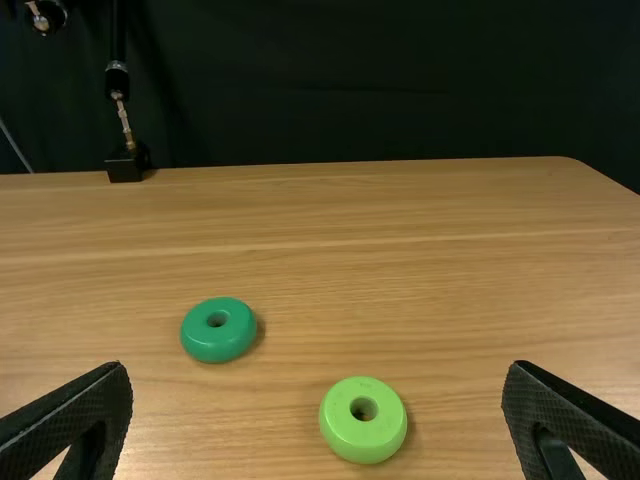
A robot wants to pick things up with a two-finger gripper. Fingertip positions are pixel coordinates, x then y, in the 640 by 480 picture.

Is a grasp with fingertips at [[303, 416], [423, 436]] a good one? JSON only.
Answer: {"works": true}

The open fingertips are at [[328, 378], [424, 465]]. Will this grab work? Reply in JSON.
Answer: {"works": true}

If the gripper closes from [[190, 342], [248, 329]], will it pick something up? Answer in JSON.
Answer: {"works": false, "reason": "too_narrow"}

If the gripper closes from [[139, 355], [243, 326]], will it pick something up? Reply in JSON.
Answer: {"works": false, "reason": "finger_hits_object"}

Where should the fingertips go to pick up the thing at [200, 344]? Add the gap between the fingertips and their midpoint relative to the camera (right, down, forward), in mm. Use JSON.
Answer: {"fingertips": [[167, 349], [269, 323]], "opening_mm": 79, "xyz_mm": [-74, 74, 306]}

